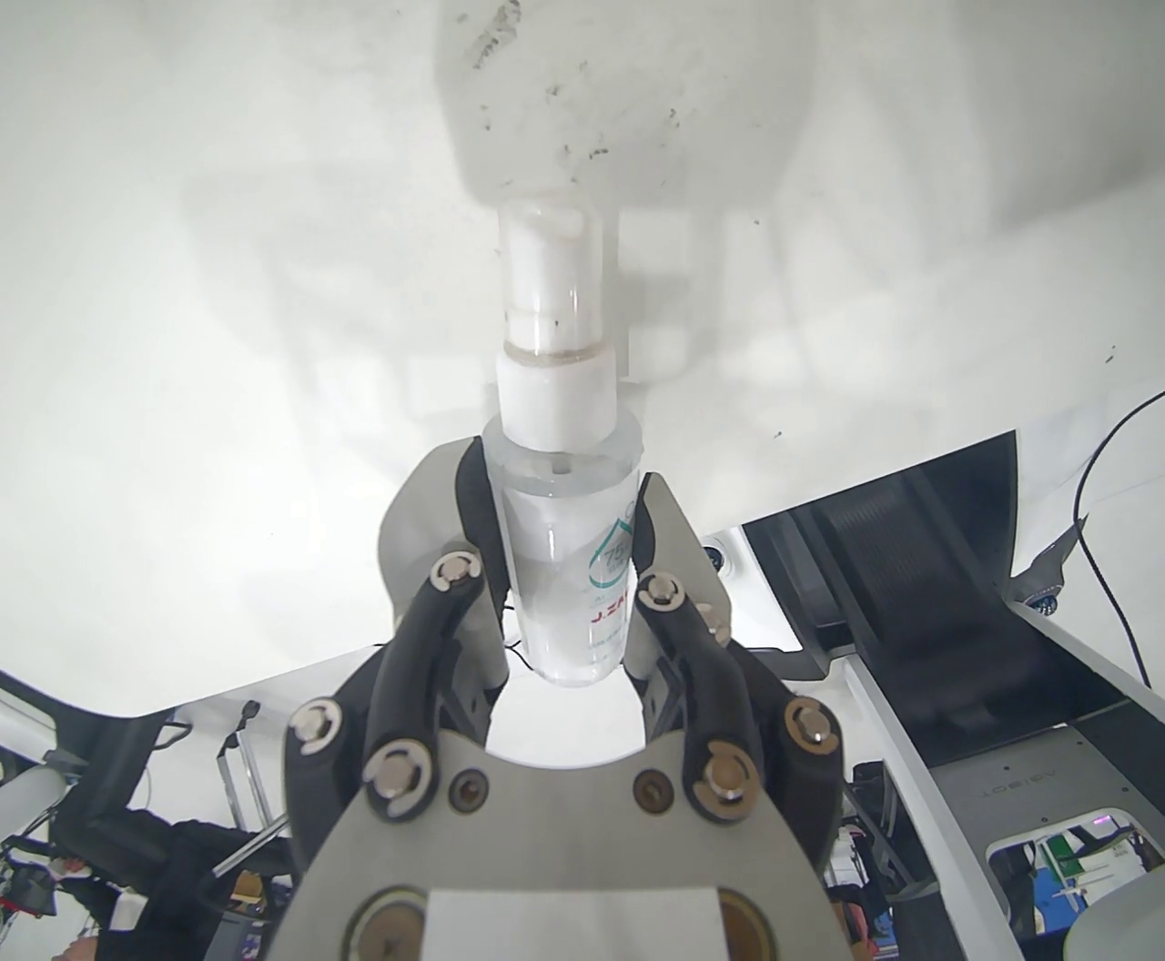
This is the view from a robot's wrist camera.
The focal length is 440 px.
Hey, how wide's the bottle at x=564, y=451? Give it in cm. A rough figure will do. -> A grasp on the bottle at x=564, y=451 requires a jaw opening of about 4 cm.
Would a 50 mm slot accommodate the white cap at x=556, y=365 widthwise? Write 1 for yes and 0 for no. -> 1
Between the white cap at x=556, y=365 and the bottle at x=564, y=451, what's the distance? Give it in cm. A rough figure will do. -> Straight-line distance, the white cap at x=556, y=365 to the bottle at x=564, y=451: 2 cm.
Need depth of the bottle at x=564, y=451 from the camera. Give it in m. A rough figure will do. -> The bottle at x=564, y=451 appears at a camera distance of 0.10 m.
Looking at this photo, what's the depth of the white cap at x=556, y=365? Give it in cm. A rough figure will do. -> From where the picture was taken, the white cap at x=556, y=365 is about 9 cm away.
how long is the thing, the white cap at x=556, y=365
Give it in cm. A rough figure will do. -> Measured end to end, the white cap at x=556, y=365 is approximately 5 cm.
